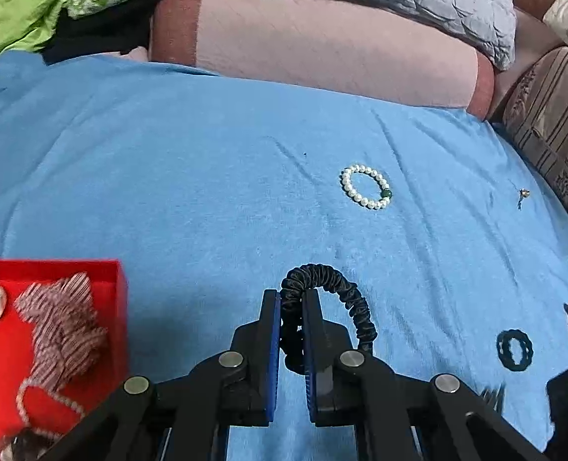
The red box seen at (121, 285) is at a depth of 0.218 m.
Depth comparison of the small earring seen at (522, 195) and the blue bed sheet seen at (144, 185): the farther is the small earring.
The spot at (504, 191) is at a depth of 0.452 m.
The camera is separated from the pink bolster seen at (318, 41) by 0.484 m.
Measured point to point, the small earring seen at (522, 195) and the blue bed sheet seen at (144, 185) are 0.638 m apart.
